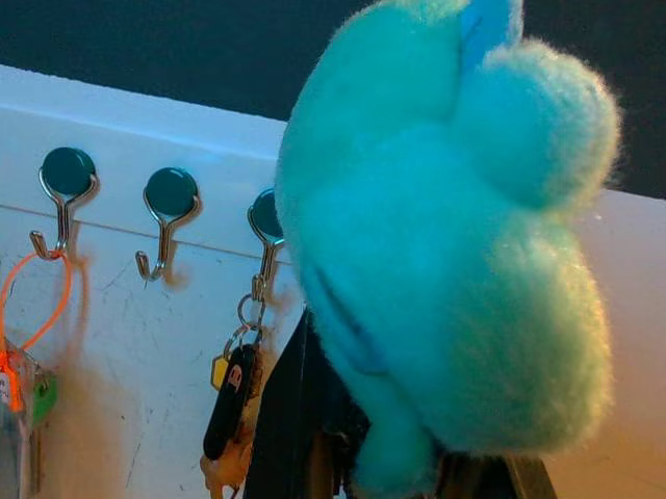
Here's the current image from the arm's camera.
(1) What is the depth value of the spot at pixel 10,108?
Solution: 170 mm.
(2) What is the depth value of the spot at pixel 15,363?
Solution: 156 mm.
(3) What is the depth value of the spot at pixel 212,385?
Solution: 169 mm.
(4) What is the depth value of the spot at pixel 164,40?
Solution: 169 mm.
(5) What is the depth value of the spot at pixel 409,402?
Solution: 62 mm.
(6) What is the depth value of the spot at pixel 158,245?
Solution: 169 mm.
